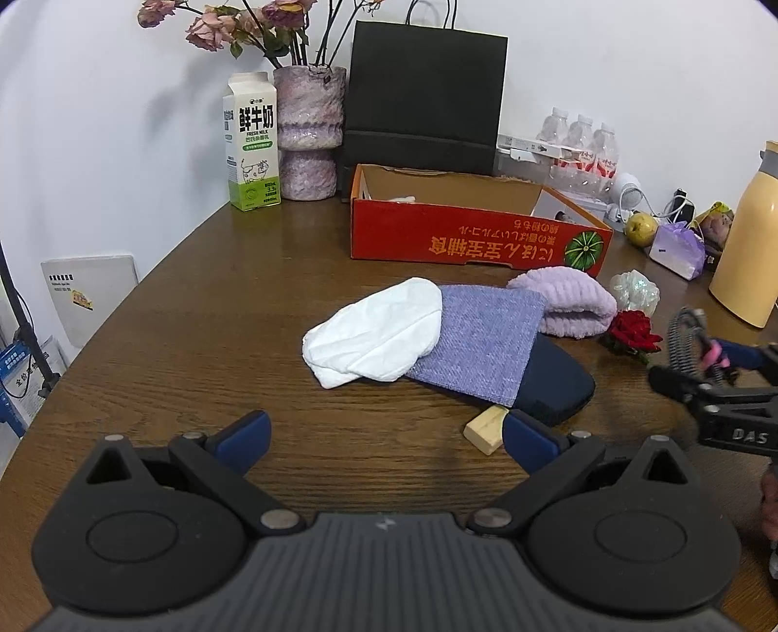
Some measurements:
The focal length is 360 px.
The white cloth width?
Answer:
Roughly 10.0 cm
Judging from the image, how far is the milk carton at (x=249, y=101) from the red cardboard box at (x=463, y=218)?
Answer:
Roughly 37.9 cm
